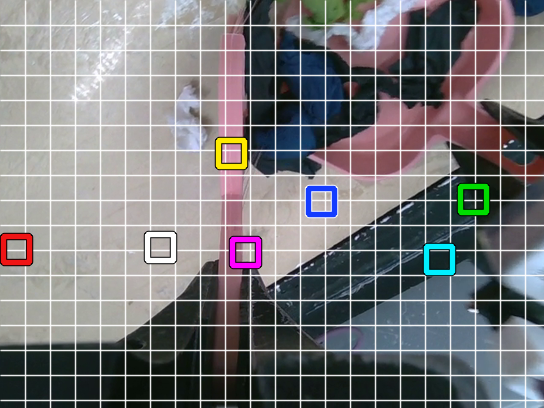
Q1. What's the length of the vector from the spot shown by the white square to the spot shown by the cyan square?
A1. ~30.8cm

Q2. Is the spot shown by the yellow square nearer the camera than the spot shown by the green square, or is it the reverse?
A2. The spot shown by the yellow square

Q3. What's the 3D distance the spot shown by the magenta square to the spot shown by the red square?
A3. ~24.4cm

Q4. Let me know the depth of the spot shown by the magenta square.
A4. ~39.8cm

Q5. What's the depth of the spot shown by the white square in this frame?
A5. ~38.4cm

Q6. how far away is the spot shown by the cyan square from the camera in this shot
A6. ~41.6cm

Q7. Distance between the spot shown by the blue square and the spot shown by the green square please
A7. ~16.2cm

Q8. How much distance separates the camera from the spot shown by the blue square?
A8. ~36.7cm

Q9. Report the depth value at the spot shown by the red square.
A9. ~36.9cm

